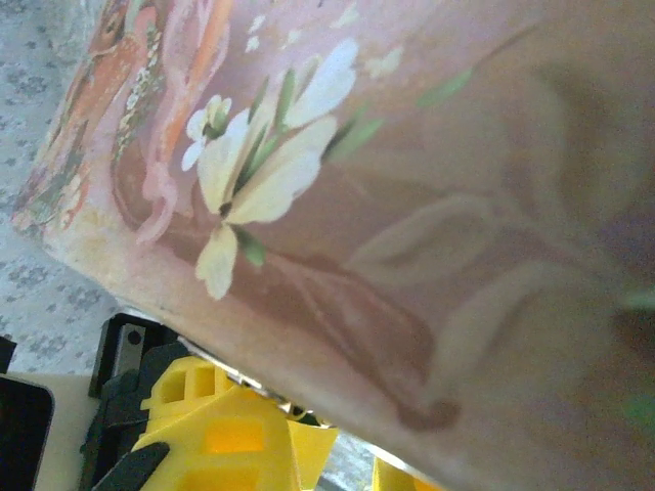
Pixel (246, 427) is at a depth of 7.0 cm.
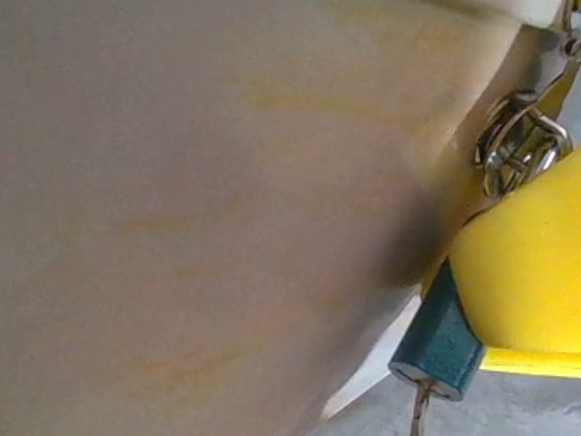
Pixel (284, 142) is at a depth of 6.6 cm.
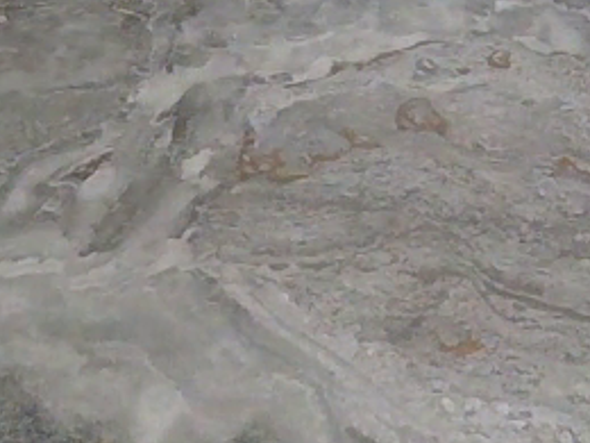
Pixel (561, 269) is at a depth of 21.0 cm.
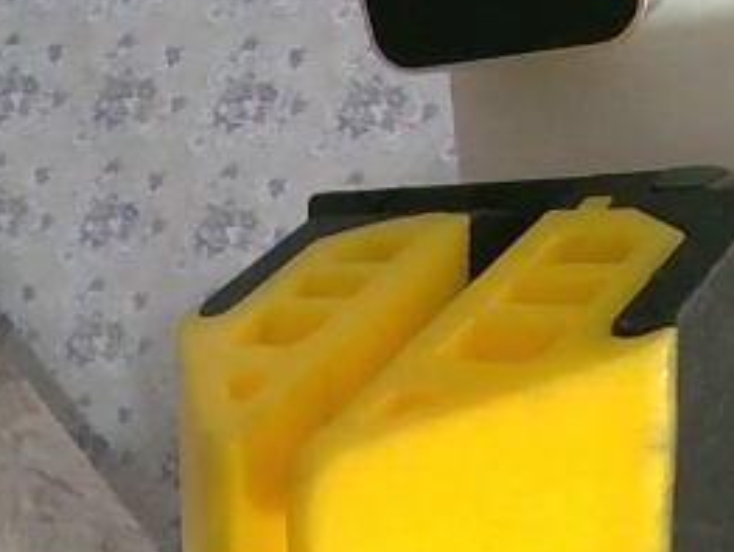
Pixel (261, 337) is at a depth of 11.3 cm.
